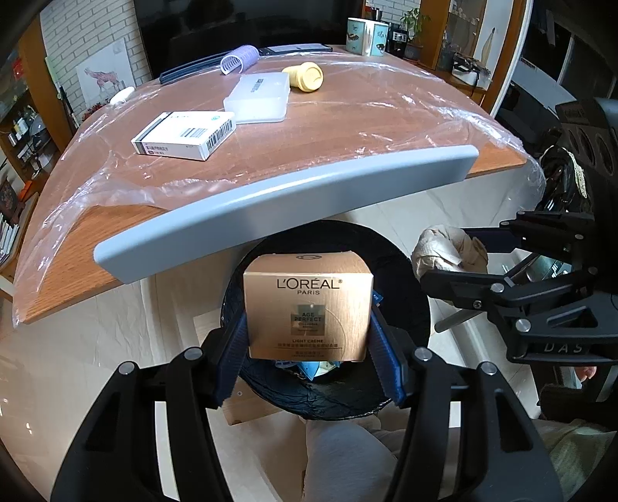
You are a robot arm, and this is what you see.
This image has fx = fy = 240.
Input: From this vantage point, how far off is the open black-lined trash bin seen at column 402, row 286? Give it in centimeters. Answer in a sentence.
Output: In camera coordinates, the open black-lined trash bin seen at column 402, row 286 has a depth of 28.8 cm.
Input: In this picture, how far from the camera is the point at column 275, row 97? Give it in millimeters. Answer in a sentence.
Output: The point at column 275, row 97 has a depth from the camera of 173 mm.
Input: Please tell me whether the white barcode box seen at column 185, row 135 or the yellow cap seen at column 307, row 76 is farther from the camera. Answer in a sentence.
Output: Ranking the white barcode box seen at column 185, row 135 and the yellow cap seen at column 307, row 76 by depth, the farther comes out as the yellow cap.
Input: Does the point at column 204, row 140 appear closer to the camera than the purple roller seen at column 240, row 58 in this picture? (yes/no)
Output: Yes
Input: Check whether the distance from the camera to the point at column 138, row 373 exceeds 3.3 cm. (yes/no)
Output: Yes
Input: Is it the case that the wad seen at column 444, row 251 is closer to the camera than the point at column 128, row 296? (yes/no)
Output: Yes
